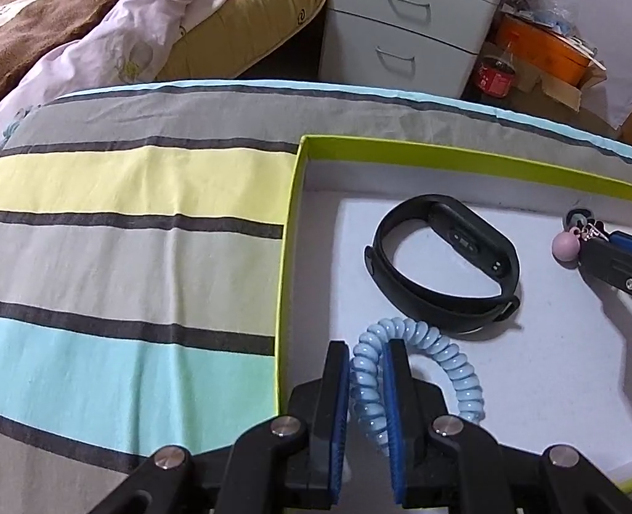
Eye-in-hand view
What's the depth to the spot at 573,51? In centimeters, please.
76.1 centimeters
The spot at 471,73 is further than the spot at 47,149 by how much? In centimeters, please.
59.8 centimeters
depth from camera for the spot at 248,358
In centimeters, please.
13.7 centimeters
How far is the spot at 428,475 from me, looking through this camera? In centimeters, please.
6.6 centimeters
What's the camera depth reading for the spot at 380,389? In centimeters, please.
12.7 centimeters
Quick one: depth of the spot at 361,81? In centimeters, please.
92.6 centimeters
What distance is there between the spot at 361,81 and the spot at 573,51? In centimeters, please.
62.4 centimeters
